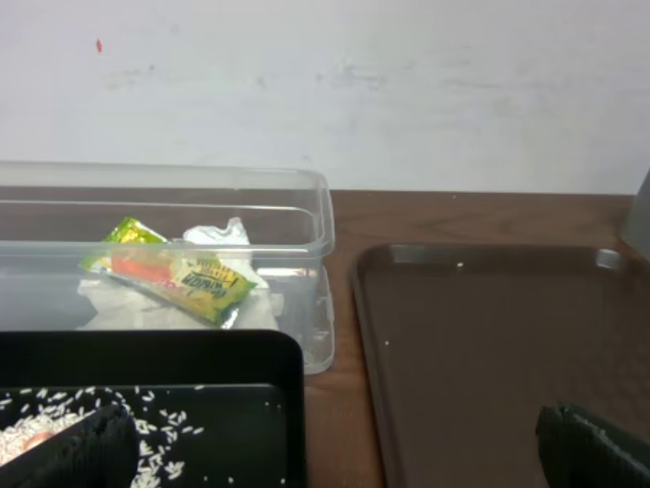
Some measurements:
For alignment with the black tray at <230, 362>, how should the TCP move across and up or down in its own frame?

6.9 cm to the left, then 12.7 cm down

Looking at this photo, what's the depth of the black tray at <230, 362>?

31.5 cm

